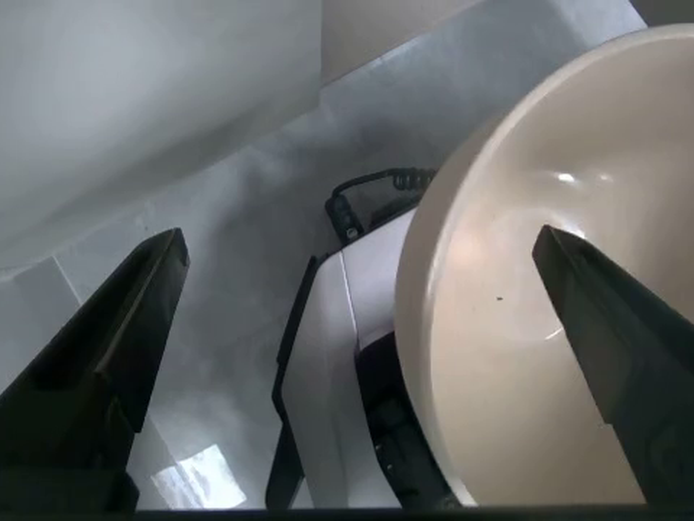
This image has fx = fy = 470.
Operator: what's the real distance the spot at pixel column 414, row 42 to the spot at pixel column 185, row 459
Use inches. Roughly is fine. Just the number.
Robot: 29
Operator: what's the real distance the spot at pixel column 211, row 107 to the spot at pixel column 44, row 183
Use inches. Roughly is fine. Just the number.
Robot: 6
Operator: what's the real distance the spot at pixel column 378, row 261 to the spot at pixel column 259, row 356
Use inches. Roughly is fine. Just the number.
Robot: 13
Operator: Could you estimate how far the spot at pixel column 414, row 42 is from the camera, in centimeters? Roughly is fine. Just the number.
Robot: 72
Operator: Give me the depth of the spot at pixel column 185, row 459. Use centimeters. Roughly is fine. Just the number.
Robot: 73
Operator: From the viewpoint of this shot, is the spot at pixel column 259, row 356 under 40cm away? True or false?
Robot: False.
